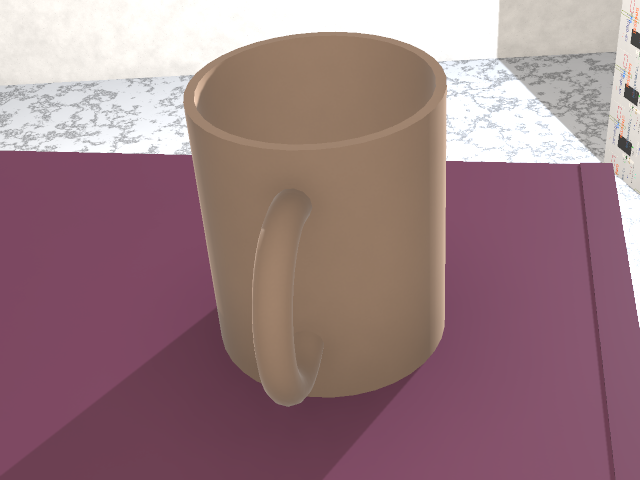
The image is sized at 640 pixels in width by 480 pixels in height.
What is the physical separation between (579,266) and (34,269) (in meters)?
0.20

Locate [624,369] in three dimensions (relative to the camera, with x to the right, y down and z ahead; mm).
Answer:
(91, 39, 289)

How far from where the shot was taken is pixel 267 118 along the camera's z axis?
1.012ft

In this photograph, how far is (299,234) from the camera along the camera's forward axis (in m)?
0.23

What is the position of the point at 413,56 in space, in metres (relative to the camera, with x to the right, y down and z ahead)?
(0.027, -0.054, 0.283)

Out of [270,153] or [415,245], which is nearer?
[270,153]

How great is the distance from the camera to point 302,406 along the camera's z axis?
28.6 cm

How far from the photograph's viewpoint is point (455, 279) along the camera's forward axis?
33.1 cm

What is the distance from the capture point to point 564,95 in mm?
3316

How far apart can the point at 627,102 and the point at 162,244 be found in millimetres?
2570

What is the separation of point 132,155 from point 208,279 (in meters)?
0.10

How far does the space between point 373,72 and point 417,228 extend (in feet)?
0.20

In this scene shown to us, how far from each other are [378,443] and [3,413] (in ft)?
0.38

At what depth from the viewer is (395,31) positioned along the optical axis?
354.2 cm

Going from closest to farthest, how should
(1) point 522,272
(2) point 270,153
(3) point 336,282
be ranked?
(2) point 270,153, (3) point 336,282, (1) point 522,272

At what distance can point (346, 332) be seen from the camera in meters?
0.27

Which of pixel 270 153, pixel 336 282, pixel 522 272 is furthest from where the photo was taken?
pixel 522 272

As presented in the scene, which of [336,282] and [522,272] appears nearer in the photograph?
[336,282]

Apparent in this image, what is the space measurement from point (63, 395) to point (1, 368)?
0.03 metres

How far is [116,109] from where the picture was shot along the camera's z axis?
346.0 centimetres

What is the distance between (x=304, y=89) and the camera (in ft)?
1.01

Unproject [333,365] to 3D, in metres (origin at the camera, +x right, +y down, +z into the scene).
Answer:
(0.004, 0.037, 0.281)
